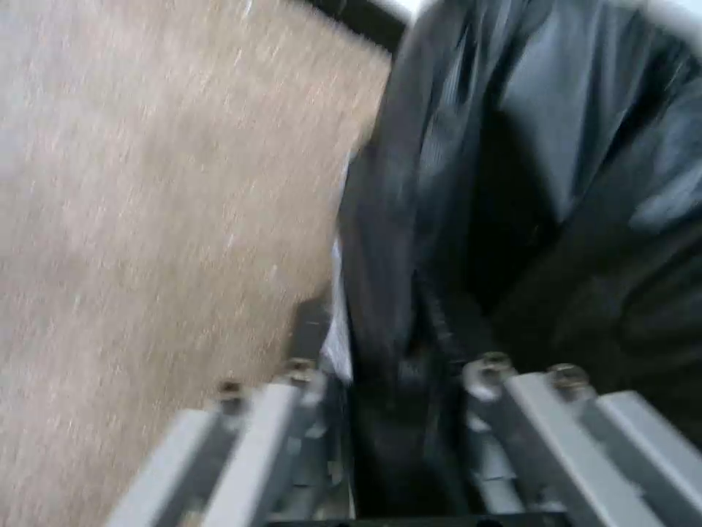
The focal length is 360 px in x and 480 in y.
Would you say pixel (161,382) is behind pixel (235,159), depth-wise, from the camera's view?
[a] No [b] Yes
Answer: a
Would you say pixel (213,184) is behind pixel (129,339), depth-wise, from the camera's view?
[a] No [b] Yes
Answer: b
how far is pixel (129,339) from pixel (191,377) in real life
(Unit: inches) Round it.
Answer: 2 inches
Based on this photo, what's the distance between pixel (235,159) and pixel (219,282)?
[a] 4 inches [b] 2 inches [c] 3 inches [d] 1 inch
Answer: a
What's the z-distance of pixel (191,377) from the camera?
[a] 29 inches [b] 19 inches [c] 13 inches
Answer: c
